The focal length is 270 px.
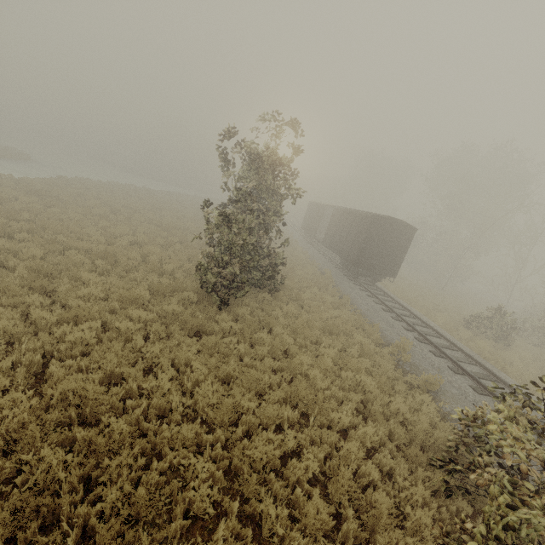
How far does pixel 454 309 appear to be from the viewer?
73.4ft

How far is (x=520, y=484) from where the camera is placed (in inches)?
172

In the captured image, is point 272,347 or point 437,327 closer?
point 272,347

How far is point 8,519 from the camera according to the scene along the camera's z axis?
3.21 m

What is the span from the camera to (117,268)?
34.3 feet

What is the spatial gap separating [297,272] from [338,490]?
1391 cm

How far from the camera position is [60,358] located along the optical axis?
6.14m

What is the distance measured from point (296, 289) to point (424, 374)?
7.59 metres

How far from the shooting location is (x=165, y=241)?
16.5 metres

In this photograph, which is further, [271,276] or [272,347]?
[271,276]

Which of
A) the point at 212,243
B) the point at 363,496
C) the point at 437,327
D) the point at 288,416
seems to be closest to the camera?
the point at 363,496

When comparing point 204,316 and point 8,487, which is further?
point 204,316

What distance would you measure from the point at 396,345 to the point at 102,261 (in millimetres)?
12188

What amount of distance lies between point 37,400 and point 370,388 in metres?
7.66

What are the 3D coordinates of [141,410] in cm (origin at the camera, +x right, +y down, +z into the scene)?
(-246, 259, 514)

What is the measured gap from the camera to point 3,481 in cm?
381

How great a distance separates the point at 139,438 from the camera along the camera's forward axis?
4.95 m

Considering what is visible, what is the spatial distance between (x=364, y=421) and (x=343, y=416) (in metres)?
0.84

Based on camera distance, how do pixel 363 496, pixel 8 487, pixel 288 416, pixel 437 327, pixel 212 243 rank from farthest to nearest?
1. pixel 437 327
2. pixel 212 243
3. pixel 288 416
4. pixel 363 496
5. pixel 8 487

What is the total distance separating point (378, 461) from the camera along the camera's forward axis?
5828 millimetres
